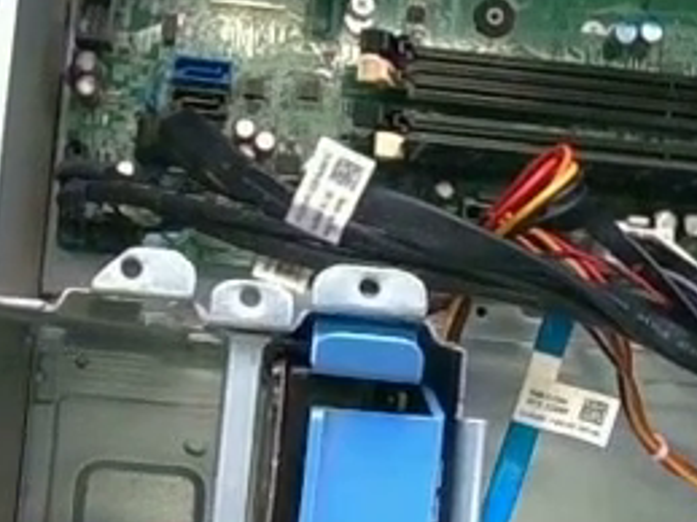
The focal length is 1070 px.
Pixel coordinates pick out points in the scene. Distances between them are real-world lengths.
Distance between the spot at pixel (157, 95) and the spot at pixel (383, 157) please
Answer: Approximately 6.8cm.
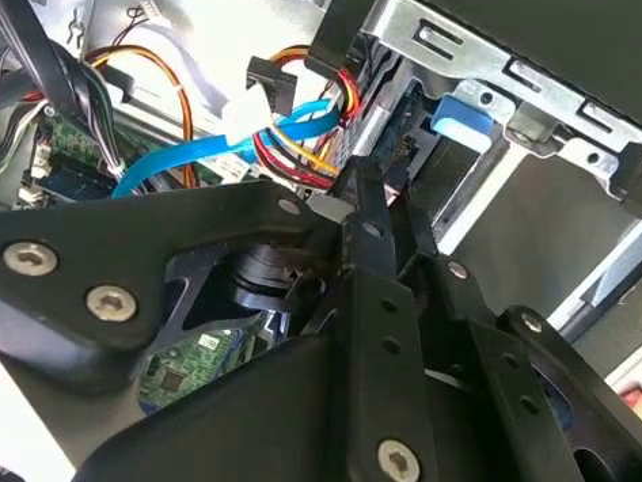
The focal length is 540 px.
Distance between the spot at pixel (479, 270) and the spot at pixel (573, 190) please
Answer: Approximately 7.8cm.
